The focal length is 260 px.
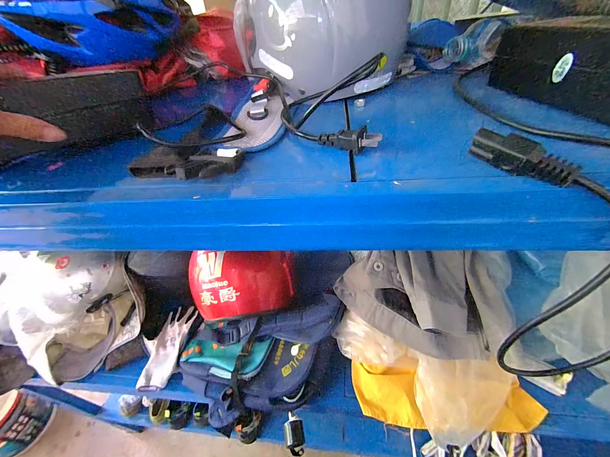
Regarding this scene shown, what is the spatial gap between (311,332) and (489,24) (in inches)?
24.46

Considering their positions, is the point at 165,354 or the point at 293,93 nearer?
the point at 293,93

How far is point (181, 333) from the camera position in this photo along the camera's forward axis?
0.652 meters

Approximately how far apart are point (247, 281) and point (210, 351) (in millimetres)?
214

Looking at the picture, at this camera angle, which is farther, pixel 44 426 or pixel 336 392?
pixel 44 426

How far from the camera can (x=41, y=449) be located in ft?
3.738

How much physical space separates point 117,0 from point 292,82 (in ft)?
0.856

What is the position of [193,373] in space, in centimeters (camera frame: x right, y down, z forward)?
(-25.0, 32.8, 58.3)

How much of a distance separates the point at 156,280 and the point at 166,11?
0.576 metres

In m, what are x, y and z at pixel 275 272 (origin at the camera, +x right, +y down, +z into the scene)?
(-0.064, 0.098, 0.570)

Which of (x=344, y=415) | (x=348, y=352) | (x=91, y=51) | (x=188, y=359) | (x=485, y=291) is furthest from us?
(x=344, y=415)

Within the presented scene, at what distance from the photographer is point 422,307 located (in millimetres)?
470

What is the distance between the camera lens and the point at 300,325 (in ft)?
1.876

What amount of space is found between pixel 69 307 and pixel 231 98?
0.648m

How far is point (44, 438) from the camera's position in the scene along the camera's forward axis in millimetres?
1164

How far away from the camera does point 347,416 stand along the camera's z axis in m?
0.853

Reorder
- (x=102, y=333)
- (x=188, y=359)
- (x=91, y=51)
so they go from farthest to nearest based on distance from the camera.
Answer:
(x=102, y=333) > (x=188, y=359) > (x=91, y=51)

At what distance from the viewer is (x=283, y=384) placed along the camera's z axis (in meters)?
0.537

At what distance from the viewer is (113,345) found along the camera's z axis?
652 millimetres

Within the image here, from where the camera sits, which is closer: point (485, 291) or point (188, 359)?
point (485, 291)

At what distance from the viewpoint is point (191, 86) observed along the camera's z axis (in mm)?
498

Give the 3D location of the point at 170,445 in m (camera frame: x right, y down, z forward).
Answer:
(-0.602, 0.976, 1.160)

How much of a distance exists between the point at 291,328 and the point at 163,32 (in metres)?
0.595
